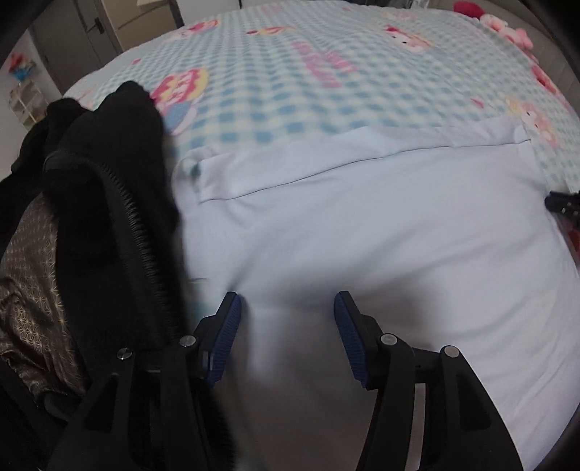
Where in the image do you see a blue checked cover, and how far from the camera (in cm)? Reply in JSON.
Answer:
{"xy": [308, 83], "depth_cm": 21.3}

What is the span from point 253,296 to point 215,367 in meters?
0.048

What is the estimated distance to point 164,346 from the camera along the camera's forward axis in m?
0.090

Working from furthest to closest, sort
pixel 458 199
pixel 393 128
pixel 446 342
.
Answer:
1. pixel 393 128
2. pixel 458 199
3. pixel 446 342

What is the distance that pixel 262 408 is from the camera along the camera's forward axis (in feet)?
0.289

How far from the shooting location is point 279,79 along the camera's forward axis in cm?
22.2

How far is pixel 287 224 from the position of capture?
13.1 centimetres

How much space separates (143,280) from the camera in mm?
96

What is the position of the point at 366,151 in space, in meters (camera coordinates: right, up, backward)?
(0.063, 0.069, -0.154)

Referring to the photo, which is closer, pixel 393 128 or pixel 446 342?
pixel 446 342

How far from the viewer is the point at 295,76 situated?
0.224 m

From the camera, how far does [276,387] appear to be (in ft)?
0.304

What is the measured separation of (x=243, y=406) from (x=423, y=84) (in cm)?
38.8

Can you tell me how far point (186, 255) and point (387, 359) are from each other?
11.8 cm

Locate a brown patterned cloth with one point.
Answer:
[28,290]

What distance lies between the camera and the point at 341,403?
8.6 cm

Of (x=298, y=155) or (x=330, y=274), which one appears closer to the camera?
(x=330, y=274)

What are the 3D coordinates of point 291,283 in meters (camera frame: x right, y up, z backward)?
(0.004, -0.022, -0.116)

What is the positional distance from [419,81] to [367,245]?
284mm

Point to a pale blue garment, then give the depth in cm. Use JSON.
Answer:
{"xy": [362, 225], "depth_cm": 12.6}
